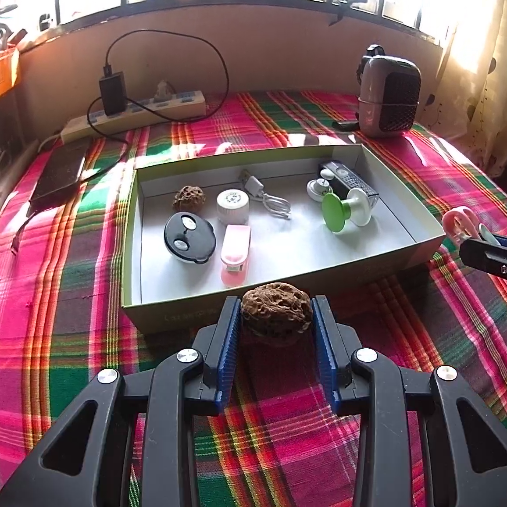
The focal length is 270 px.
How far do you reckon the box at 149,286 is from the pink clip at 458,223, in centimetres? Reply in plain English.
A straight line from the box at 149,286 to the pink clip at 458,223 would be 22.1 cm long.
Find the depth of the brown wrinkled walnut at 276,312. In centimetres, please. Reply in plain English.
Relative to the camera, the brown wrinkled walnut at 276,312 sits at a depth of 10.2 cm.
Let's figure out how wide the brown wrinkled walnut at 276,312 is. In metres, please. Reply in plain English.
The width of the brown wrinkled walnut at 276,312 is 0.029 m.
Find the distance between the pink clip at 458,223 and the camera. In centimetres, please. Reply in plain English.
Measured from the camera, the pink clip at 458,223 is 15.3 cm away.
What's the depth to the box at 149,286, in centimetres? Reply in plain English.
The box at 149,286 is at a depth of 17.7 cm.
